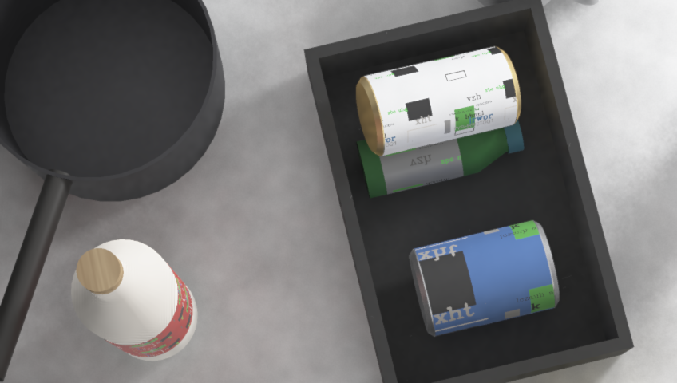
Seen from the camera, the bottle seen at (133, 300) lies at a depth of 1.29 m.
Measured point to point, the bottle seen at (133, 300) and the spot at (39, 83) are 0.33 m apart.
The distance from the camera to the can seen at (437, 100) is 1.43 m.
